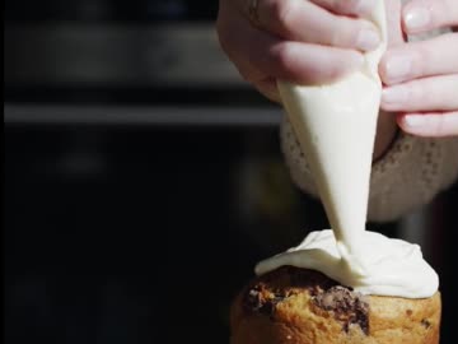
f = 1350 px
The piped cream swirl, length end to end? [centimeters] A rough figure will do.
8
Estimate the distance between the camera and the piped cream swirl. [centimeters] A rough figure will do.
63
